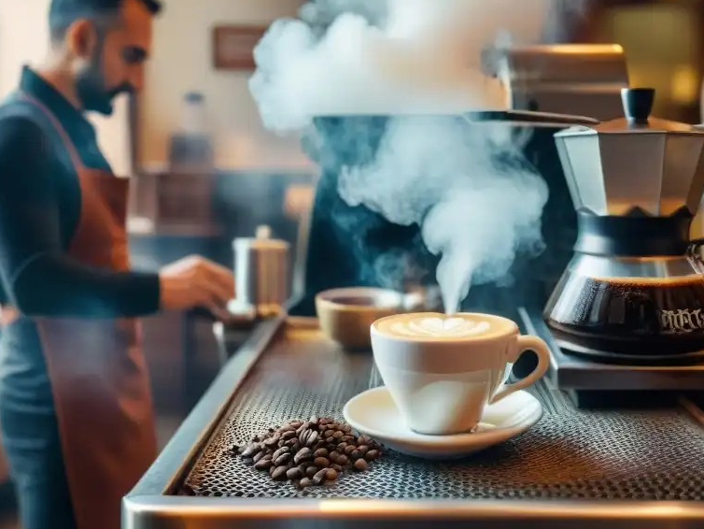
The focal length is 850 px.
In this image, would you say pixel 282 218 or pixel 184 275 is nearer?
pixel 184 275

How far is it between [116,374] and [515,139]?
3.35ft

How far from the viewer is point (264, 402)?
1.02 metres

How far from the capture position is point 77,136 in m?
1.84

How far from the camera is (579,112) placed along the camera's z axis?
128cm

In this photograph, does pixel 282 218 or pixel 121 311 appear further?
pixel 282 218

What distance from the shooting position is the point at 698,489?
73 centimetres

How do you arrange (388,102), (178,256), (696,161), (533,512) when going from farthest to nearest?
1. (178,256)
2. (388,102)
3. (696,161)
4. (533,512)

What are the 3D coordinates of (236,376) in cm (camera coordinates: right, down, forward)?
(-15, 15, 112)

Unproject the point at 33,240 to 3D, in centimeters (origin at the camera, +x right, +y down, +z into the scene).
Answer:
(-60, -5, 162)

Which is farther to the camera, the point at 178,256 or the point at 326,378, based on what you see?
the point at 178,256

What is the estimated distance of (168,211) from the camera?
413 centimetres

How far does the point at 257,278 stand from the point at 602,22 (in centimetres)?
321

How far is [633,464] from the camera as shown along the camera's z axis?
793mm

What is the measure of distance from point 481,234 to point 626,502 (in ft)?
2.07

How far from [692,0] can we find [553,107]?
11.2ft

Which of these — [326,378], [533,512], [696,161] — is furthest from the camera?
[326,378]

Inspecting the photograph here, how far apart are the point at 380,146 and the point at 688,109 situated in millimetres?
3393

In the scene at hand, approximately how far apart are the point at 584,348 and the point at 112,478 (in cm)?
115

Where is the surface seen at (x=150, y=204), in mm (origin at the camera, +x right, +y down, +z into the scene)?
(-996, -299, 4232)

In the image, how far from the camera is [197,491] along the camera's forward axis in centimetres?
75

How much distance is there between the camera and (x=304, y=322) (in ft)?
4.92

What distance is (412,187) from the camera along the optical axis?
1.36 meters
